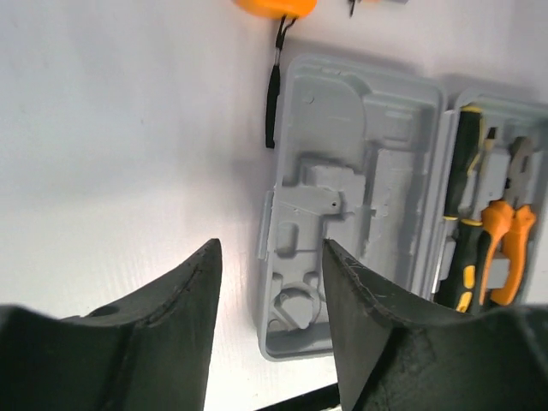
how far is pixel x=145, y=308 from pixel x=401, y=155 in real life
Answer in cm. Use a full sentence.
The Euclidean distance from pixel x=401, y=155 to pixel x=145, y=308 measures 21.7cm.

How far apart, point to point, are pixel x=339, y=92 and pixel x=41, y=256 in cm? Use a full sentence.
The actual distance between pixel x=339, y=92 and pixel x=41, y=256 is close to 21.2cm.

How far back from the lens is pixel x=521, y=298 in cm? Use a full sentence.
In this image, the depth of pixel x=521, y=298 is roughly 29.8cm.

